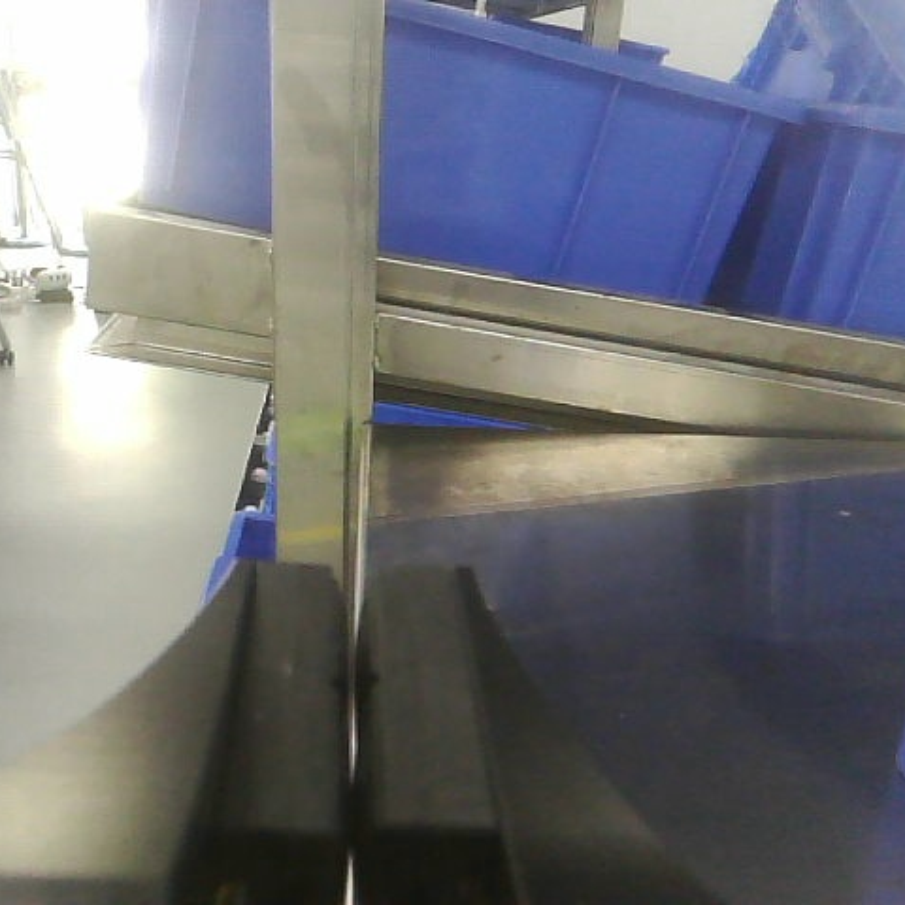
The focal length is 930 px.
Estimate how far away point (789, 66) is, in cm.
78.2
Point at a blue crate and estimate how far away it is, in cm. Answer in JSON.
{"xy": [845, 249], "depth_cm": 64.7}
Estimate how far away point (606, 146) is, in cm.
66.7
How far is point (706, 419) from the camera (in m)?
0.613
